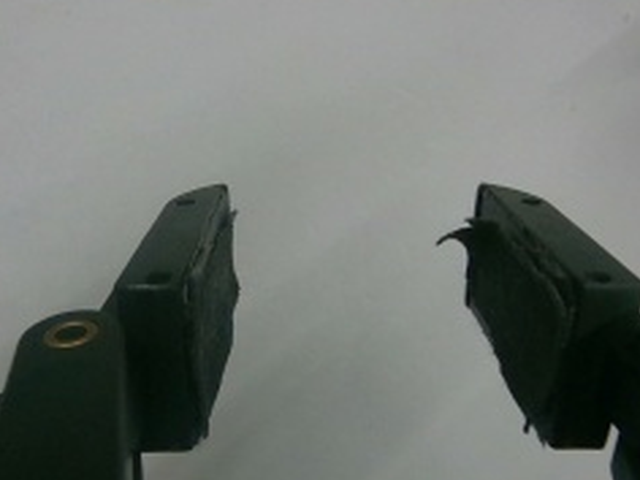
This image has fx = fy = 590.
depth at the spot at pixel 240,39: 19.7 cm.
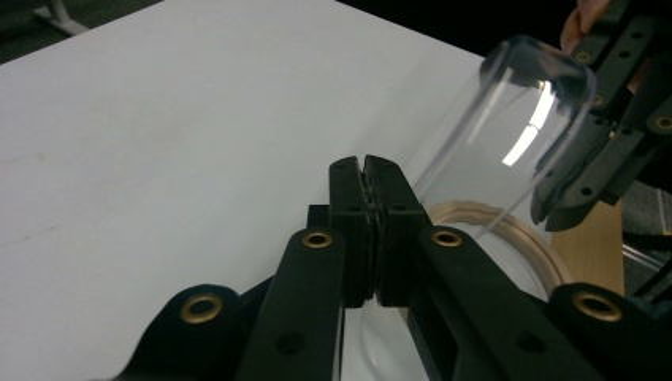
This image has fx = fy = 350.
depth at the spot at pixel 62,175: 25.4 cm.
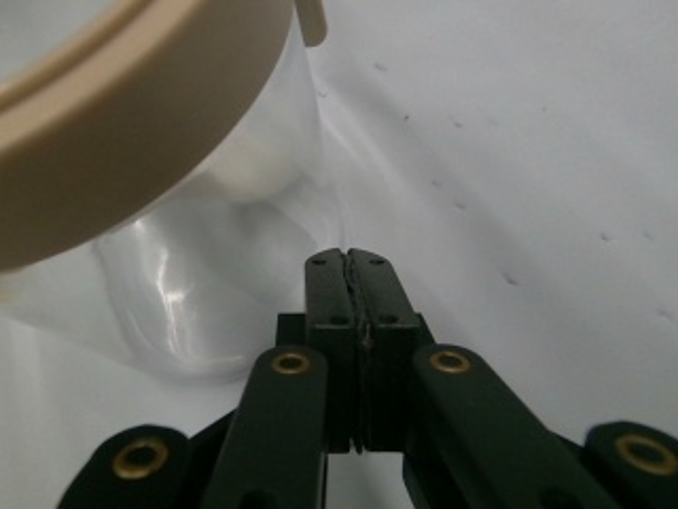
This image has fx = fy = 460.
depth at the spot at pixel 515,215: 13.2 cm.
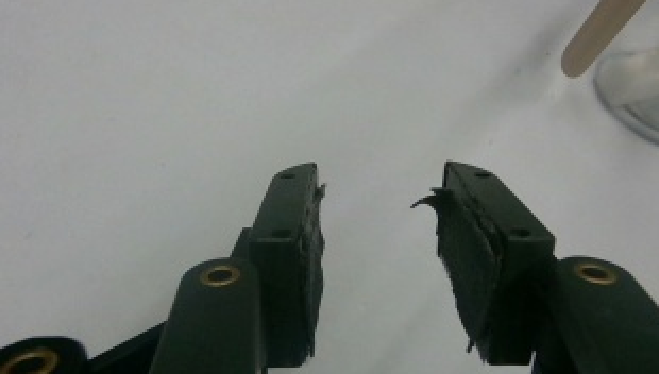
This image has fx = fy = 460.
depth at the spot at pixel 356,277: 17.3 cm.
